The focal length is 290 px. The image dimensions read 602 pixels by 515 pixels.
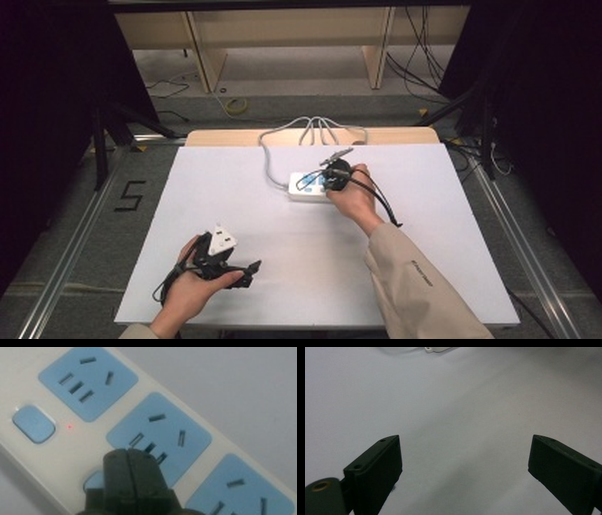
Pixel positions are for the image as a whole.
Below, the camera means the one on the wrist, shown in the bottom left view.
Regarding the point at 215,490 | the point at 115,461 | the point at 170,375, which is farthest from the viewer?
the point at 170,375

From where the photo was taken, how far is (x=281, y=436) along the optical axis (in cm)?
17.7

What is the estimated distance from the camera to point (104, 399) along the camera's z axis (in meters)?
0.13

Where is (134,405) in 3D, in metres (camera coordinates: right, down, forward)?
(-0.007, -0.011, 0.129)

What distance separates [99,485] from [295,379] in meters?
0.15

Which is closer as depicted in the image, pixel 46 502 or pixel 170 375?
pixel 46 502

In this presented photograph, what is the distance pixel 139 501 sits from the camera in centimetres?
7.5

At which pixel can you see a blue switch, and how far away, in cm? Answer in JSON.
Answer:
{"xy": [94, 481], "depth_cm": 11.0}

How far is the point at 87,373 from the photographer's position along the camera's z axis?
5.16 inches

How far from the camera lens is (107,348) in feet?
0.46

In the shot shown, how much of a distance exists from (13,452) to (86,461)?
0.098 ft

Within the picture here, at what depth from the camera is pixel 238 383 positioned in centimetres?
18.8

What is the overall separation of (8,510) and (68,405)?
57 mm

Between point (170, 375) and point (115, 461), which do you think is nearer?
point (115, 461)

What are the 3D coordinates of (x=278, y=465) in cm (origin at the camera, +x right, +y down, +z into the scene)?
(7.0, 1.9, 16.8)

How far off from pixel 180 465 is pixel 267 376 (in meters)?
0.11

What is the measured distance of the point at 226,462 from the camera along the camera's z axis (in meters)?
0.13

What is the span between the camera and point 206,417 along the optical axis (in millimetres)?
171
